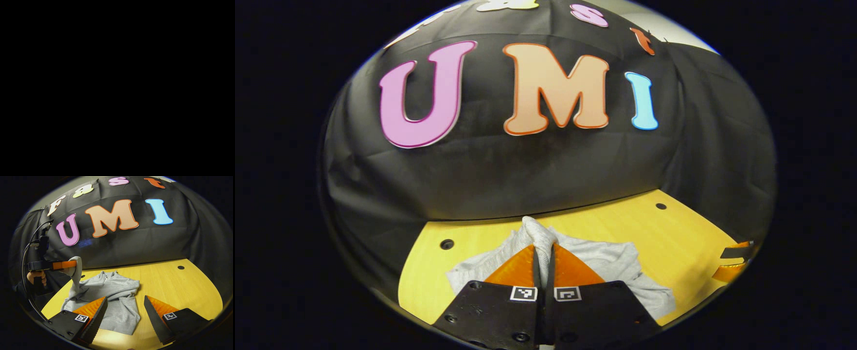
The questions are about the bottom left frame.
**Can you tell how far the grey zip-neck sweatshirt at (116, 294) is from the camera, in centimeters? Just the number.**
33.1

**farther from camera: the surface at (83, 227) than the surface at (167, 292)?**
Yes

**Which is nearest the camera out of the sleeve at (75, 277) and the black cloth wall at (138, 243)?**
sleeve

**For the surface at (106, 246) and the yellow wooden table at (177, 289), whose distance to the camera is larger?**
surface at (106, 246)

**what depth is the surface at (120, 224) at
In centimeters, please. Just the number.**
52.7

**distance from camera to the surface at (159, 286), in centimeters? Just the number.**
35.5

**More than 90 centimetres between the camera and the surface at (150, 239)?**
No

